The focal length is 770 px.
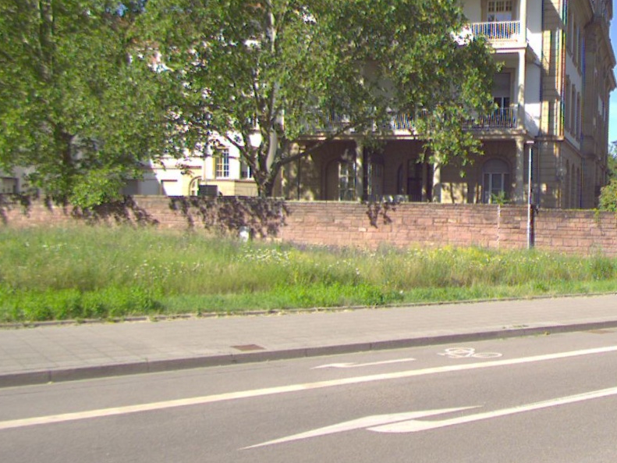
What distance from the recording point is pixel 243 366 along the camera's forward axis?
30.3 ft

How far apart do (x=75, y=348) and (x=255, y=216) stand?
79.3 feet

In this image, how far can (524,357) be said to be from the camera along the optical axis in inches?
382

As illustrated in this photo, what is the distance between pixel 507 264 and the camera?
60.7 feet

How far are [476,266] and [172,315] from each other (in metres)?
8.41

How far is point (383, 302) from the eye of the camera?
46.9ft

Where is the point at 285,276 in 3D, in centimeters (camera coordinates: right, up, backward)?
(-41, -84, -1526)

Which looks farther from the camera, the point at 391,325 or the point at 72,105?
the point at 72,105

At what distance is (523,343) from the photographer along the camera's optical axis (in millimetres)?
10914

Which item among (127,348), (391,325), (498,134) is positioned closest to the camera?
(127,348)

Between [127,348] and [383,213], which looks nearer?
[127,348]

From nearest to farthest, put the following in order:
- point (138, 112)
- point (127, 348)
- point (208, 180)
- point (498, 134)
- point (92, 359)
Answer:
1. point (92, 359)
2. point (127, 348)
3. point (138, 112)
4. point (498, 134)
5. point (208, 180)

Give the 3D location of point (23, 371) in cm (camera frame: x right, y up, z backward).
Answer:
(-283, -137, -855)

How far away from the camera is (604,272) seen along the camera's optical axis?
65.6 ft

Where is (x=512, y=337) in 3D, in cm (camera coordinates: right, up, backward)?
(309, -156, -1146)

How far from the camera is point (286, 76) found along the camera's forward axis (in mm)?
27201

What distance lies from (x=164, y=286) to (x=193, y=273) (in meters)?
0.97

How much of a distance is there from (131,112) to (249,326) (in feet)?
70.1

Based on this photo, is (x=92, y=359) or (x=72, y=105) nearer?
(x=92, y=359)

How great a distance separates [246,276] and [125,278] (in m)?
2.18

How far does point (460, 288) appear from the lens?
16587 millimetres

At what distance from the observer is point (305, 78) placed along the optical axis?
28.8 metres

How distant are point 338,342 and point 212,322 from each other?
7.29 feet
